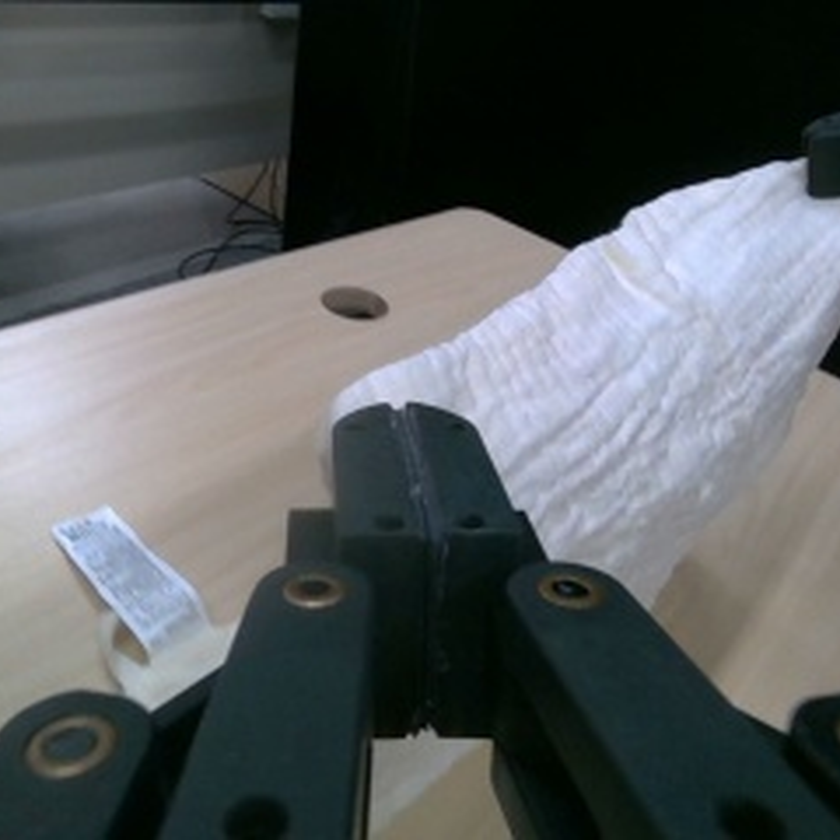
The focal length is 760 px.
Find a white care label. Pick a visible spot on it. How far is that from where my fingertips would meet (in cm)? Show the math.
Where the fingertips would meet: at (390, 470), depth ≈ 11.4 cm
White care label: at (148, 593), depth ≈ 32.3 cm
Ahead = object depth − fingertip depth = 32.3 − 11.4 = 20.9 cm
Right of the fingertips ≈ -8.5 cm
Down from the fingertips ≈ 6.6 cm
Distance = √(ahead² + right² + down²) = √(20.9² + (-8.5)² + 6.6²) = 23.5 cm
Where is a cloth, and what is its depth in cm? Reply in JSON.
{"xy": [628, 376], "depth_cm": 20.8}
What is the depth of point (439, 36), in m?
1.219
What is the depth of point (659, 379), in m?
0.210
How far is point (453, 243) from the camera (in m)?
0.663
